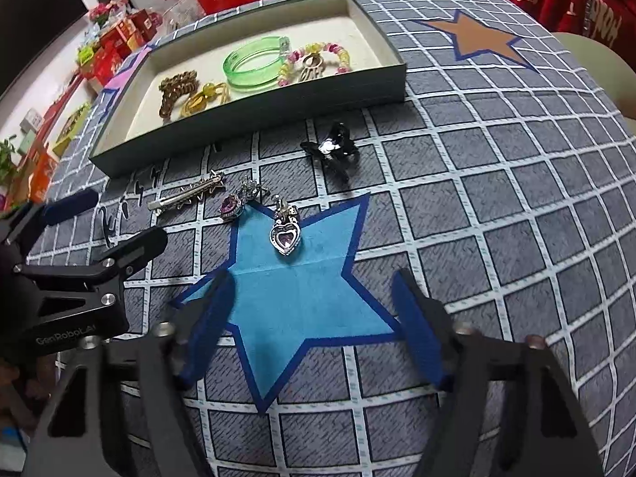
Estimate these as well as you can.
Q1. As a shutter curtain closes across the frame starting from the right, which is hidden last, the heart pendant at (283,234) or the brown star at (472,38)?
A1. the heart pendant

Q2. Trimming the picture from its right side, which would disappear sooner: the blue star at (300,301) or the brown star at (472,38)?
A2. the brown star

Q3. If the camera's view of one object were obstructed by the other after lining them up, which would be getting obstructed, the heart pendant or the brown star at (472,38)?
A3. the brown star

Q4. Suppose the planner mirrors the frame horizontally. Which side, left or right, holds the tray at (136,139)?
A4. right

